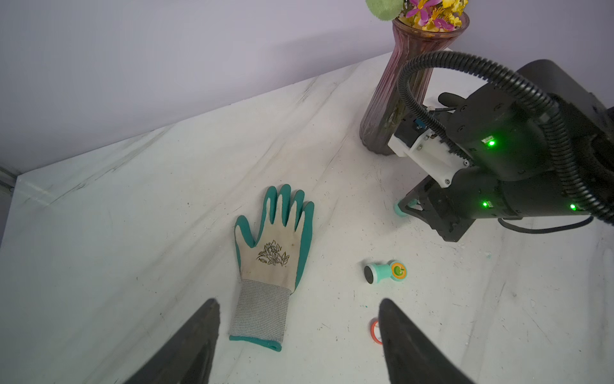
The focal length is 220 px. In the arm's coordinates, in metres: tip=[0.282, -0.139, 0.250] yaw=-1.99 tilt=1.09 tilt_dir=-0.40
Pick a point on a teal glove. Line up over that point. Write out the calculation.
Teal glove: pixel (276, 253)
Where the gripper would land: (307, 339)
Gap right in the image ≈ -0.047 m
Gap up in the image ≈ 0.105 m
Image right, in the arm's axes = (cos(yaw), sin(yaw)) = (cos(-1.99), sin(-1.99)) = (-0.407, -0.913)
Image up, in the arm's axes = (-sin(yaw), cos(yaw)) = (0.913, -0.407)
Move = gap right * image right + gap up * image up = -0.047 * (-0.407, -0.913) + 0.105 * (0.913, -0.407) = (0.115, 0.000) m
Target = tip + move = (0.282, -0.139) + (0.115, 0.000) = (0.397, -0.139) m
Length of the move = sqrt(0.115^2 + 0.000^2) = 0.115 m
Lined up to begin with (within 0.02 m)? 0.115 >= 0.02, so no
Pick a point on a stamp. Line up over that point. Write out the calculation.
Stamp: pixel (385, 273)
Where the gripper would land: (307, 339)
Gap right in the image ≈ 0.115 m
Gap up in the image ≈ 0.075 m
Image right, in the arm's axes = (cos(yaw), sin(yaw)) = (cos(-1.99), sin(-1.99)) = (-0.407, -0.913)
Image up, in the arm's axes = (-sin(yaw), cos(yaw)) = (0.913, -0.407)
Move = gap right * image right + gap up * image up = 0.115 * (-0.407, -0.913) + 0.075 * (0.913, -0.407) = (0.022, -0.136) m
Target = tip + move = (0.282, -0.139) + (0.022, -0.136) = (0.304, -0.275) m
Length of the move = sqrt(0.022^2 + (-0.136)^2) = 0.138 m
Lined up to begin with (within 0.02 m)? 0.138 >= 0.02, so no
